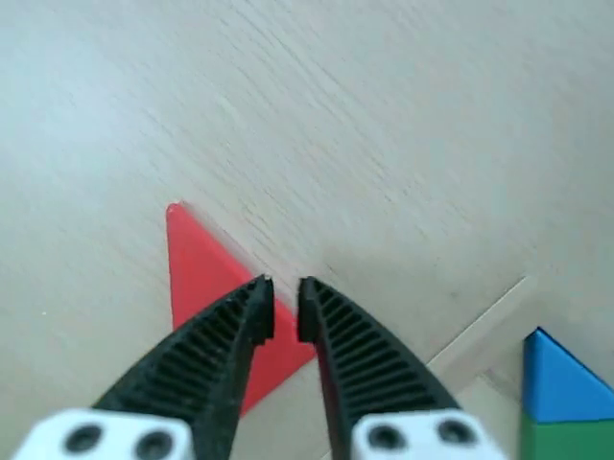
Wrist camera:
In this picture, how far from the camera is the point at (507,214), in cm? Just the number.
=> 13.9
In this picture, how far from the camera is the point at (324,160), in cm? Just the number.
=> 13.8
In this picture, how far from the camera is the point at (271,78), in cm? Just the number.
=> 13.2
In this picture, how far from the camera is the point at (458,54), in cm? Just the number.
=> 12.8
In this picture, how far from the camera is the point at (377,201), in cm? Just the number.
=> 14.0
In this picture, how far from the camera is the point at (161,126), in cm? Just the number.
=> 13.8
